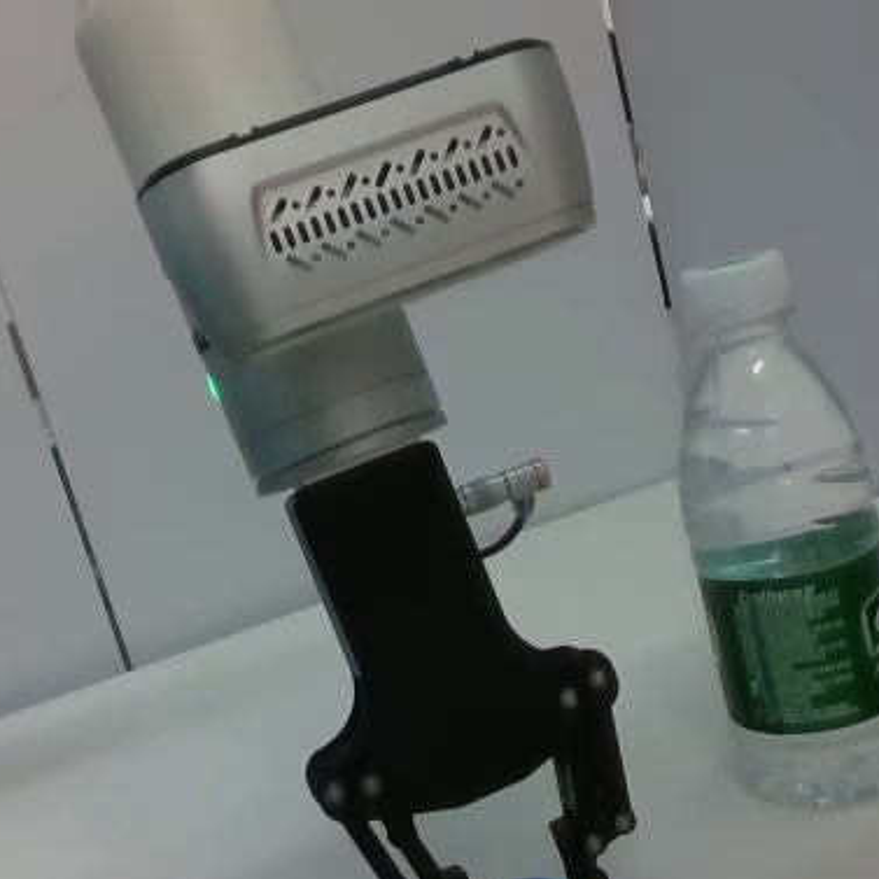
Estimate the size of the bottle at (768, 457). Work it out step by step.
True span ≈ 17.7 cm
Opposite edges: (728, 263), (841, 806)
Span in pixels = √((841 − 728)² + (806 − 263)²) = 555 px
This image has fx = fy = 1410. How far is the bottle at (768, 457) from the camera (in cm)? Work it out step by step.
Distance = focal length × true span ÷ span in pixels = 1410 × 17.7 ÷ 555 = 45.0 cm
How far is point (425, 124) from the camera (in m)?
0.310
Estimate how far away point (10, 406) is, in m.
0.807
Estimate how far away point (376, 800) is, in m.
0.365
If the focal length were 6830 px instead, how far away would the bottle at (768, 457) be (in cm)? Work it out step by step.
Distance = focal length × true span ÷ span in pixels = 6830 × 17.7 ÷ 555 = 217.8 cm
